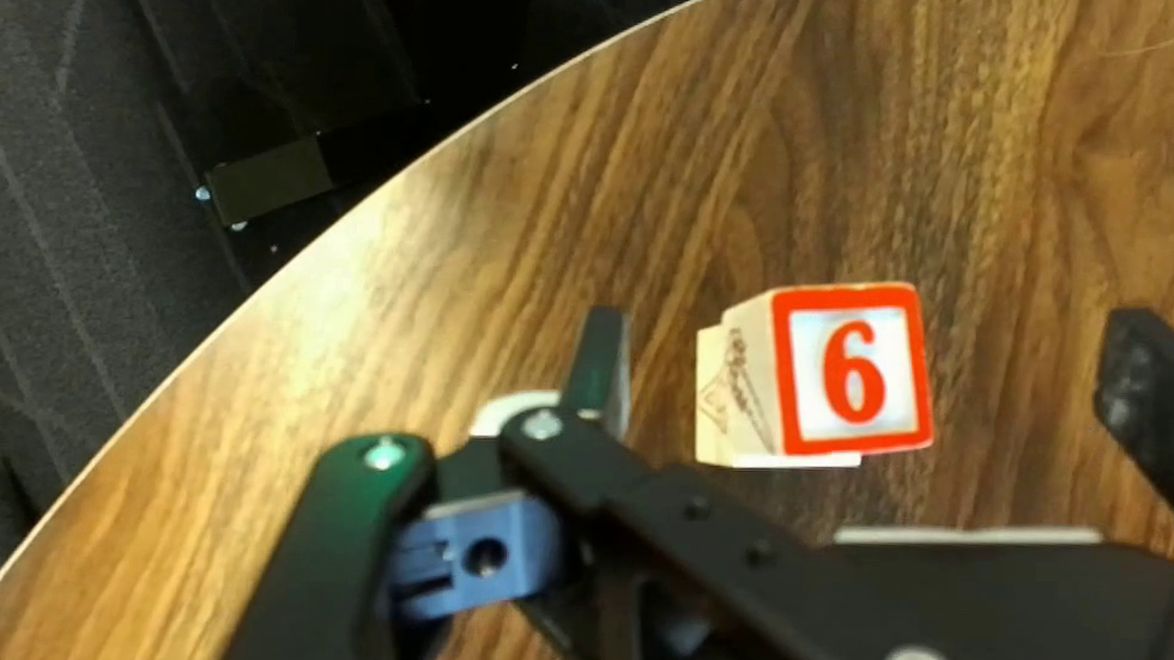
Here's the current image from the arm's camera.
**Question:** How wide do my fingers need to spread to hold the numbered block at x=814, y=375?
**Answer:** 31 millimetres

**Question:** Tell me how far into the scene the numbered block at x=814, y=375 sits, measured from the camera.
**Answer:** 156 millimetres

